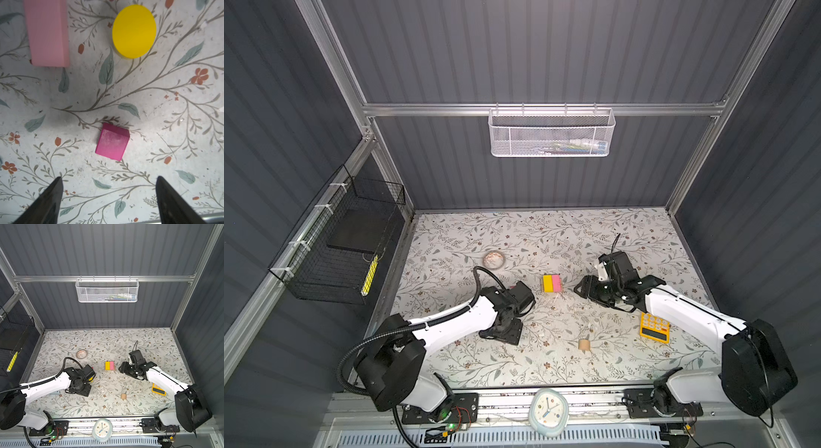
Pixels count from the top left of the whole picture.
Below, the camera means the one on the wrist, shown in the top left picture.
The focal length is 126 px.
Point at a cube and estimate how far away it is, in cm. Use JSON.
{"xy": [112, 142], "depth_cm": 13.0}
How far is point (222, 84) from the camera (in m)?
0.121
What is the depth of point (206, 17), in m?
0.106
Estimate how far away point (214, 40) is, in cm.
11.0
